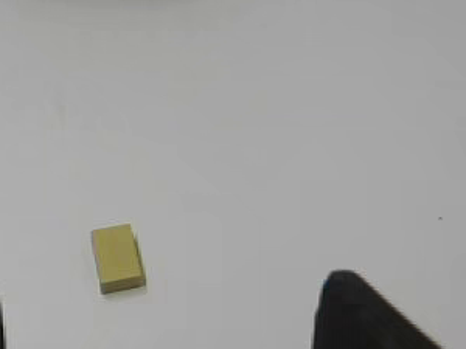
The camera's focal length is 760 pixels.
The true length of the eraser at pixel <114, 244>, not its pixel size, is 3.3 centimeters.
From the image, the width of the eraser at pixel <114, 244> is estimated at 2.1 centimeters.
